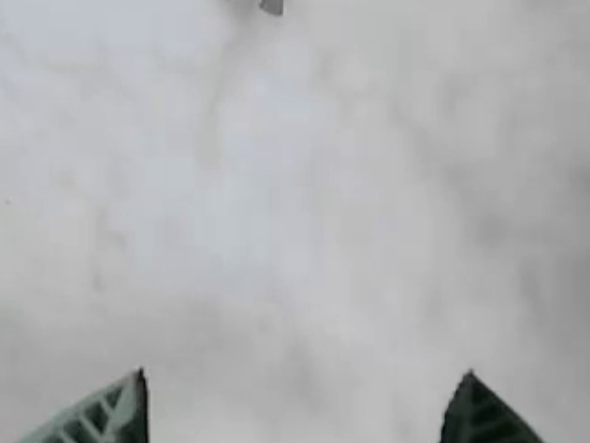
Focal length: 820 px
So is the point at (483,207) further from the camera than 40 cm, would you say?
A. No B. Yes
A
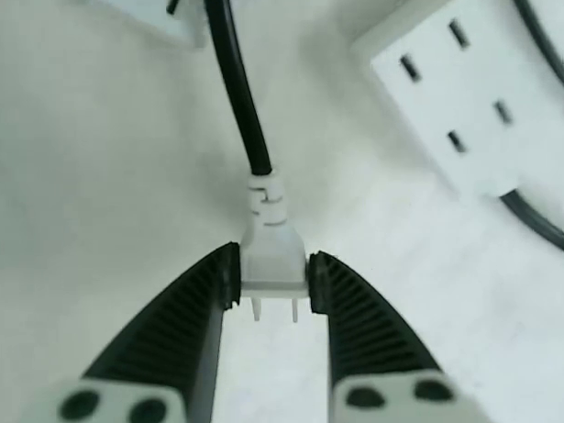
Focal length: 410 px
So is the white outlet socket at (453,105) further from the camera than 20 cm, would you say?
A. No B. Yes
A
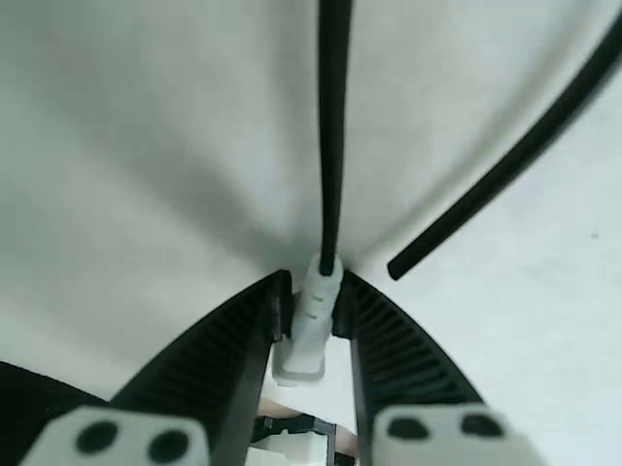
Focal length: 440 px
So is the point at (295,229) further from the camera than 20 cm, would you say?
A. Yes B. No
B
